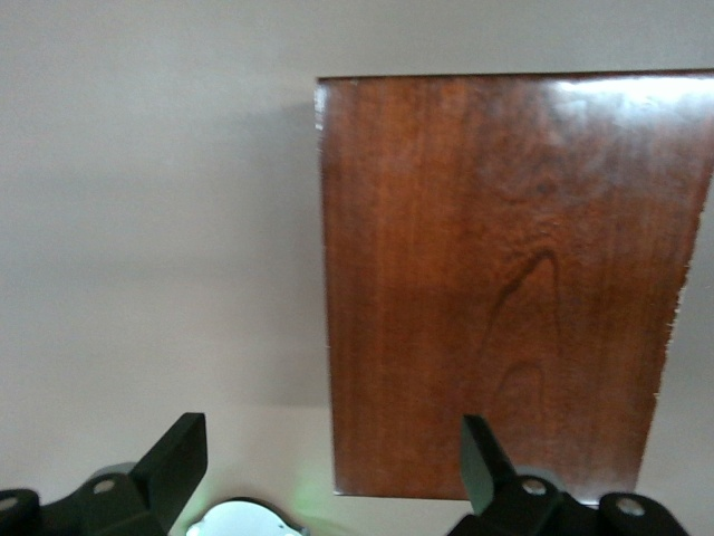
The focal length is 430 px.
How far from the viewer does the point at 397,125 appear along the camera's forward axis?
0.926ft

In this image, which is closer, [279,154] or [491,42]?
[491,42]

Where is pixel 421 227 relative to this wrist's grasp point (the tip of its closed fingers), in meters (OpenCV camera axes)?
(0.053, -0.094, 0.138)

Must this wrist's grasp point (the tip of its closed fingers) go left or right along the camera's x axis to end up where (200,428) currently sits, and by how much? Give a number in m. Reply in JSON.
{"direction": "left", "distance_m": 0.044}

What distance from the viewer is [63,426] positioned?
2.150 ft

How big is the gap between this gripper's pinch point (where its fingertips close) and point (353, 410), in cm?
19.9

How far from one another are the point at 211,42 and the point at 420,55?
0.228m

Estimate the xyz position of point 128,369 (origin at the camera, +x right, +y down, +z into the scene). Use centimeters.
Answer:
(-33.1, 13.7, 61.3)

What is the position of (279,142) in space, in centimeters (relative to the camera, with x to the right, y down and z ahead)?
(-9.4, -15.0, 49.8)

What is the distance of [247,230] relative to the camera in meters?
0.535

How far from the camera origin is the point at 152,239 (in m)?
0.548

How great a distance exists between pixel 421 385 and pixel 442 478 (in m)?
0.095

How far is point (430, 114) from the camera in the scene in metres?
0.279

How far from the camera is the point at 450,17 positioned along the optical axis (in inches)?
17.56

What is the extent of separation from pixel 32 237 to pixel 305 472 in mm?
498

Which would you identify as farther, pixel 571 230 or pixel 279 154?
pixel 279 154

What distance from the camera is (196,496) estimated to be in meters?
0.681

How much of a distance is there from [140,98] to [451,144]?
0.394 metres

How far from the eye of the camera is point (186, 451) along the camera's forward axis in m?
0.134

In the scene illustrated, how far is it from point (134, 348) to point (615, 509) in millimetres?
632

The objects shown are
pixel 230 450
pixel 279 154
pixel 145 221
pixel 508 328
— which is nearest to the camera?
pixel 508 328

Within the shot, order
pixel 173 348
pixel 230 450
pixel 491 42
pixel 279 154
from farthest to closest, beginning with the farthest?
pixel 230 450 > pixel 173 348 > pixel 279 154 > pixel 491 42

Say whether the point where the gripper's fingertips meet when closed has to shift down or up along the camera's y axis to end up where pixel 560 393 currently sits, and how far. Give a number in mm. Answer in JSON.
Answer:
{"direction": "down", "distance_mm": 33}

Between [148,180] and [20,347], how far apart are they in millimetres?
331

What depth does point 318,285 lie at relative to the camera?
55.2 centimetres

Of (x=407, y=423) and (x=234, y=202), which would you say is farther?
(x=234, y=202)

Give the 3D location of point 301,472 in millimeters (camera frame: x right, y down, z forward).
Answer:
(-89, 303, 651)
